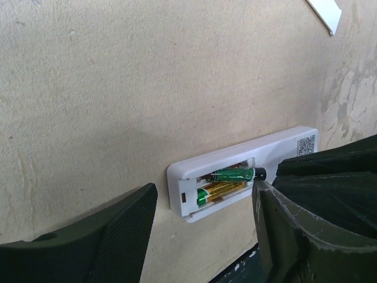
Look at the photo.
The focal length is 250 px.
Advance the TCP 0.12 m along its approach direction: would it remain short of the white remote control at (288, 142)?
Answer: Nope.
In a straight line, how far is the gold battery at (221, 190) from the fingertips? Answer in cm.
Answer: Approximately 2.6 cm.
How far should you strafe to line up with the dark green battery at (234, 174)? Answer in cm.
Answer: Right 1.7 cm.
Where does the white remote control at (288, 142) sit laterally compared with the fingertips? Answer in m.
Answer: Right 0.063 m.
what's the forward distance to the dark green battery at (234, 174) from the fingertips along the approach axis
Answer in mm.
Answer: Approximately 17 mm.
